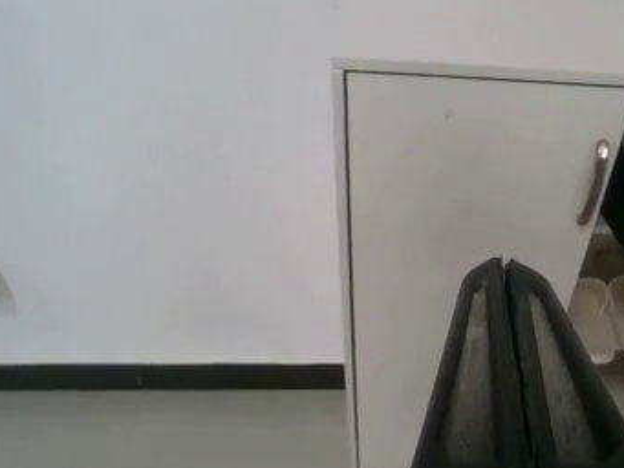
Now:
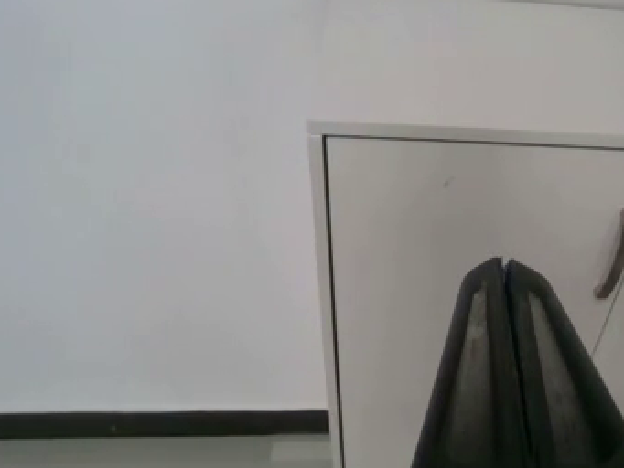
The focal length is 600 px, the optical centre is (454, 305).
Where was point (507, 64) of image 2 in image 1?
[500, 20]
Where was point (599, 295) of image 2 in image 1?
[580, 222]
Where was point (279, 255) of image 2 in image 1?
[296, 209]
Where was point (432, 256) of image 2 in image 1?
[436, 182]
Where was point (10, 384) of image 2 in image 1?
[47, 335]
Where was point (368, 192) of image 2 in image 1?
[383, 121]
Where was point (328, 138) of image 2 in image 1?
[349, 73]
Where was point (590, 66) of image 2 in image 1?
[571, 23]
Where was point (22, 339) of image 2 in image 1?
[61, 290]
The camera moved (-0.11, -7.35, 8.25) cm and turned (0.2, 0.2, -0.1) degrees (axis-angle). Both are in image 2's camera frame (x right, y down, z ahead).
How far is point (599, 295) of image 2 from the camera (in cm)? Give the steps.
In image 1: (580, 222)
Lens distortion: small
Corrected for the turn = (580, 222) rotated by (-0.2, -0.2, 0.1) degrees = (578, 224)
Parallax in y = 224 - 295 = -71 px
Pixels from centre = 224 - 305 = -81 px
Depth = (focal length * move down - pixels from centre * move ahead) / parallax = (600 * (-7.35) - (-81) * 8.25) / (-71) = (-4410 - (-668.25)) / (-71) = -3741.75 / (-71) = 52.7 cm
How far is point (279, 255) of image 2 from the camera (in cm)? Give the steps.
In image 1: (296, 209)
Lens distortion: small
Corrected for the turn = (296, 209) rotated by (-0.2, -0.2, 0.1) degrees = (294, 211)
Parallax in y = 211 - 255 = -44 px
Pixels from centre = 211 - 305 = -94 px
Depth = (focal length * move down - pixels from centre * move ahead) / parallax = (600 * (-7.35) - (-94) * 8.25) / (-44) = (-4410 - (-775.5)) / (-44) = -3634.5 / (-44) = 82.6 cm
